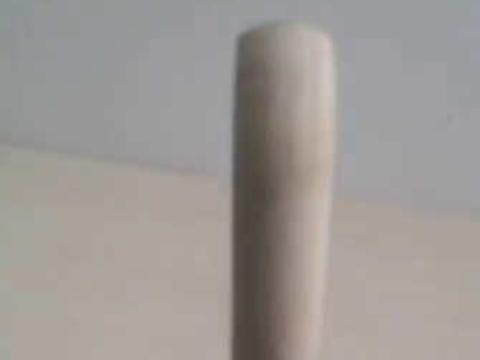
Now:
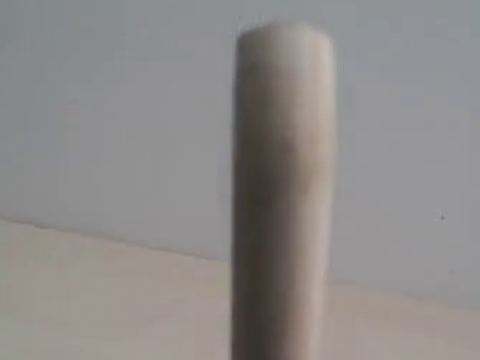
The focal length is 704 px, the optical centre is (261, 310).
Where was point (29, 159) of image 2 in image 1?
out of view
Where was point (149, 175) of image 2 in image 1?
[64, 55]
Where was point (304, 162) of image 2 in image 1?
moved
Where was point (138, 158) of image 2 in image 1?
[45, 33]
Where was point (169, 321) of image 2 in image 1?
[106, 250]
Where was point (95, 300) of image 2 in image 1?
[8, 226]
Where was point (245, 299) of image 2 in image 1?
moved
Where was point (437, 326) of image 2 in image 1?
[430, 228]
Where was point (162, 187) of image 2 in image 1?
[83, 70]
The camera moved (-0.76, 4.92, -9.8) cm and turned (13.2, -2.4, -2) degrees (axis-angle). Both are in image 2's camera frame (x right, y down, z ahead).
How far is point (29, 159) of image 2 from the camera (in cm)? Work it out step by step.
Same point in image 1: out of view, so can't triangulate
Depth ≈ 51.5 cm
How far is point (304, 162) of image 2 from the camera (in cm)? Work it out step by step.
Same point in image 1: it moved, so can't triangulate
Depth ≈ 7.5 cm
